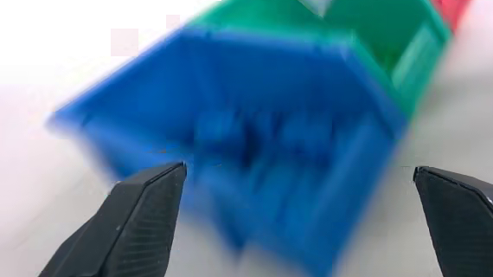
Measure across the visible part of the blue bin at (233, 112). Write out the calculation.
True size ≈ 17.1 cm
Edge pixels: (133, 60), (375, 185)
Size in pixels = √((375 − 133)² + (185 − 60)²) = 272 px
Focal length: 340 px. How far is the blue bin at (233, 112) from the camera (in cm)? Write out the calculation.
Depth = focal length × true size ÷ size in pixels = 340 × 17.1 ÷ 272 = 21.4 cm
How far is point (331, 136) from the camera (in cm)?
21.6
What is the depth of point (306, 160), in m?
0.23
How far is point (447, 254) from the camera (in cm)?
8.3
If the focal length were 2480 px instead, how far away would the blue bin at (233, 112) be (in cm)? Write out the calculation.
Depth = focal length × true size ÷ size in pixels = 2480 × 17.1 ÷ 272 = 155.9 cm
